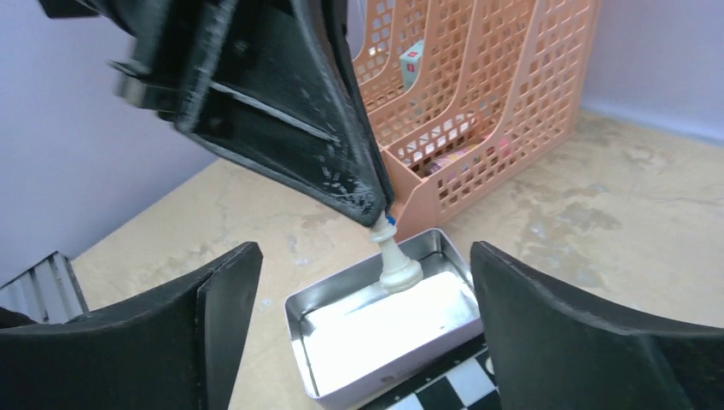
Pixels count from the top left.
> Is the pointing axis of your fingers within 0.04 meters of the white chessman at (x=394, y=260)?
yes
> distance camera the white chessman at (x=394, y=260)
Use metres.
0.160 meters
